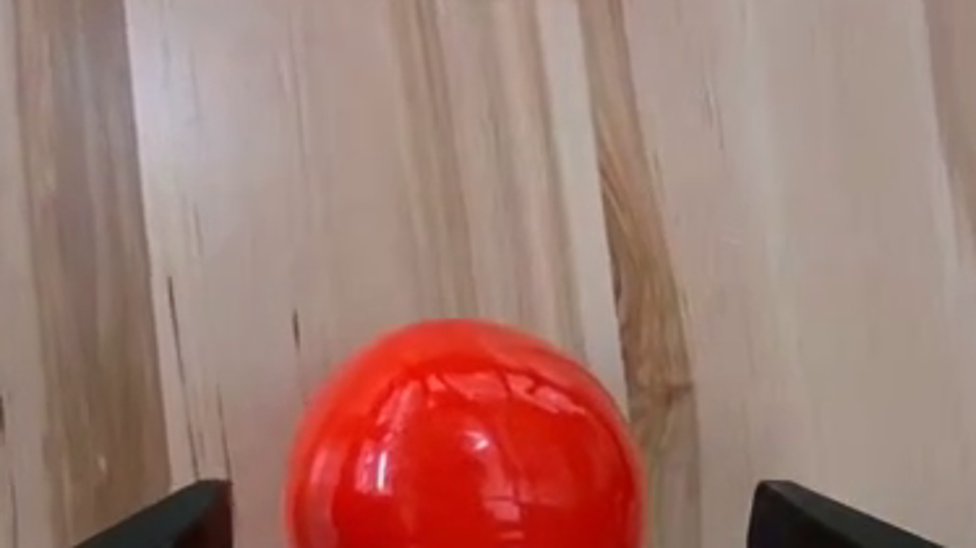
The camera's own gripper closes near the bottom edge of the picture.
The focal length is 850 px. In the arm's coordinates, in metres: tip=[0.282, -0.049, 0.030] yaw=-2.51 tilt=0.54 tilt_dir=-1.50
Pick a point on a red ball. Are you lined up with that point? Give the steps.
Red ball: at (463, 536)
Where the gripper would land: (472, 518)
Error right in the image ~ -0.001 m
Error up in the image ~ -0.003 m
Image right, in the arm's axes = (cos(yaw), sin(yaw)) = (cos(-2.51), sin(-2.51)) = (-0.807, -0.590)
Image up, in the arm's axes = (-sin(yaw), cos(yaw)) = (0.590, -0.807)
Move = error right * image right + error up * image up = -0.001 * (-0.807, -0.590) + (-0.003) * (0.590, -0.807) = (-0.001, 0.003) m
New position = tip + move = (0.282, -0.049) + (-0.001, 0.003) = (0.281, -0.046) m
Length of the move = sqrt((-0.001)**2 + 0.003**2) = 0.003 m
Lined up (within 0.02 m)? 0.003 < 0.02, so yes
